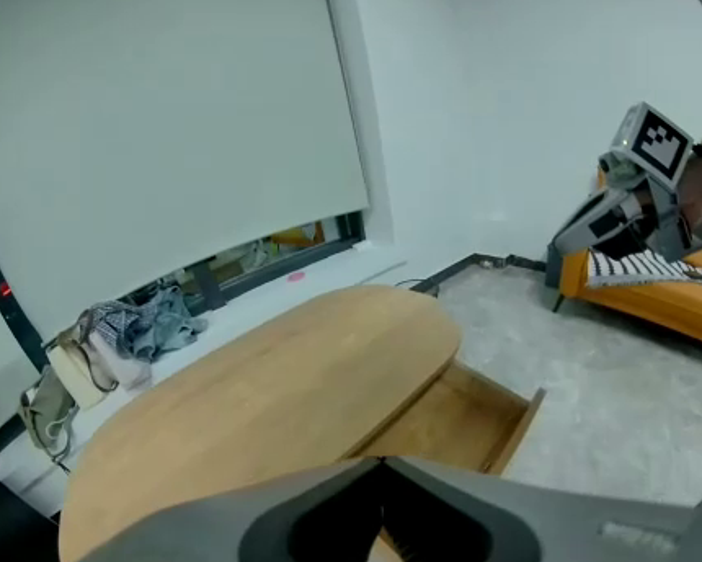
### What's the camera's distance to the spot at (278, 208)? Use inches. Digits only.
43.9

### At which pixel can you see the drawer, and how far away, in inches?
(459, 417), 15.3 inches

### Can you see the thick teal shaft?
nope

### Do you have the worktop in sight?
yep

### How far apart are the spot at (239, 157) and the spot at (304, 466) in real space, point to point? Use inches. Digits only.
44.0

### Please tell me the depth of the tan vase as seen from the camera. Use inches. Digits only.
not in view

